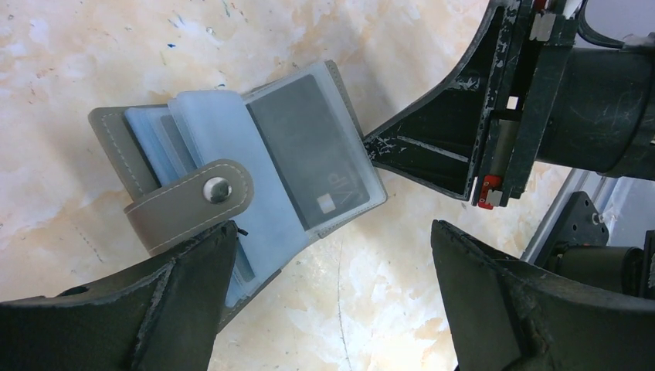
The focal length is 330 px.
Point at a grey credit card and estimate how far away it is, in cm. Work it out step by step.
Position in the image: (292, 115)
Opposite edges: (280, 88), (339, 214)
Apparent size = √((339 - 280)² + (214 - 88)²) = 139 px
Real size ≈ 8.3 cm
Distance = focal length × real size / apparent size = 330 × 8.3 / 139 = 19.7 cm
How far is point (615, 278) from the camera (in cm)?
27.0
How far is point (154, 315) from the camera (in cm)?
8.1
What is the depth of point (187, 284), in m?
0.099
